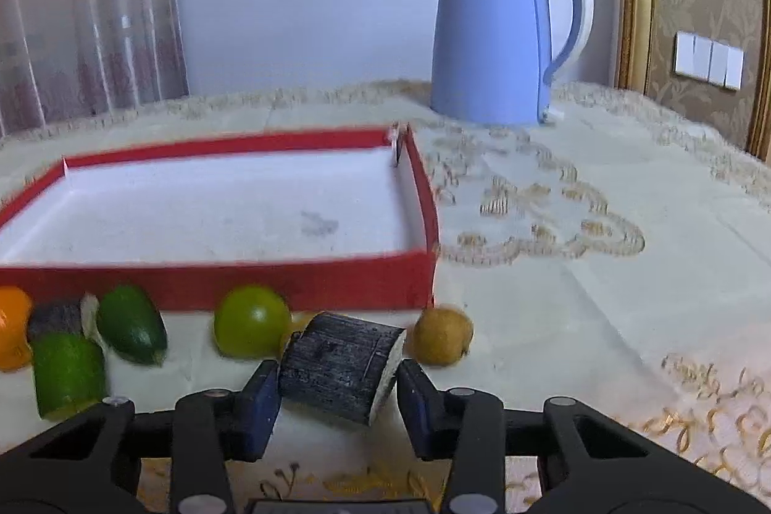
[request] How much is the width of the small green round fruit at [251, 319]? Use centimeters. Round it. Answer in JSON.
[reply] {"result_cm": 3}
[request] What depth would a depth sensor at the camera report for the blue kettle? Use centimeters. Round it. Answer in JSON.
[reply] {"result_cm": 47}
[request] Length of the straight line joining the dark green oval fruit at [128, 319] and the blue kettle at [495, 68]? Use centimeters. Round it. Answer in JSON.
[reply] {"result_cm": 45}
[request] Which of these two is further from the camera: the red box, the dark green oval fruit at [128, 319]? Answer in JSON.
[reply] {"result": "red box"}
